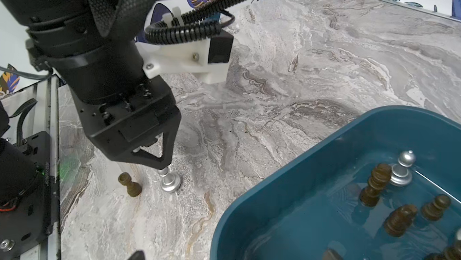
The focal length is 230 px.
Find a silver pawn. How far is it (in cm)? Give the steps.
Location: (400, 178)
Endpoints: (399, 186), (405, 150)
Size in pixels = √((405 − 399)² + (186 − 150)²) = 36 px
Physical size ≈ 3.6 cm
Distance = focal length × physical size ÷ size in pixels = 230 × 3.6 ÷ 36 = 23.0 cm
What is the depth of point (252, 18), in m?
0.559
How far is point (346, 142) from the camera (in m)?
0.232
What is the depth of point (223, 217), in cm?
18.1
